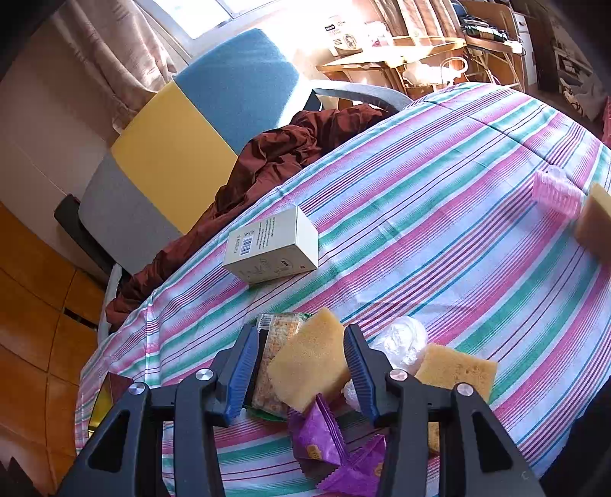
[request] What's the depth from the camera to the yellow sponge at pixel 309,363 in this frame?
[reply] Its depth is about 149 millimeters.
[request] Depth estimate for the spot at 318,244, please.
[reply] Approximately 249 millimeters.
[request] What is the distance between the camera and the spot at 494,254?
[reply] Close to 145 millimeters.
